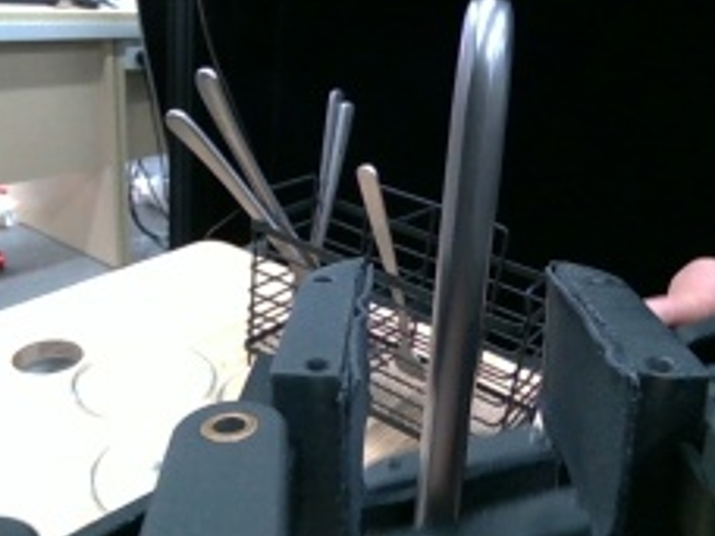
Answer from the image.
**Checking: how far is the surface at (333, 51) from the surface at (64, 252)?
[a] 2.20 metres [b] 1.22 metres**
[b]

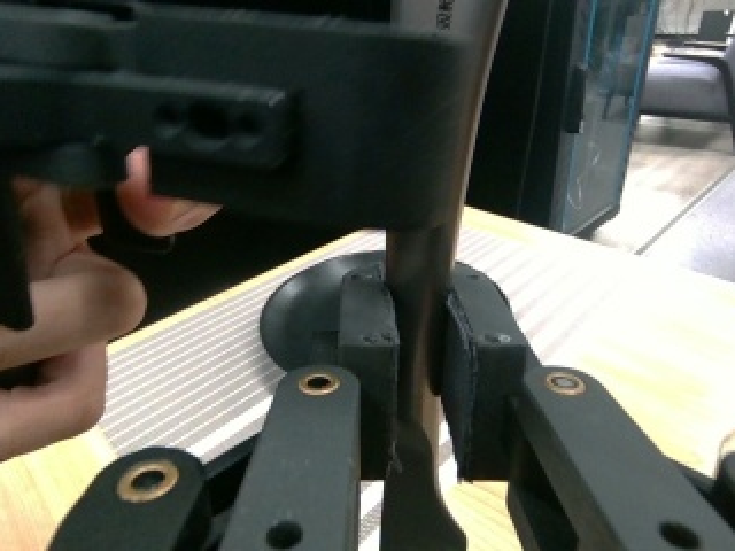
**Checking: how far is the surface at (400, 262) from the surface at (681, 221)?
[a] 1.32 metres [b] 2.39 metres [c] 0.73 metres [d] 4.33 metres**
[b]

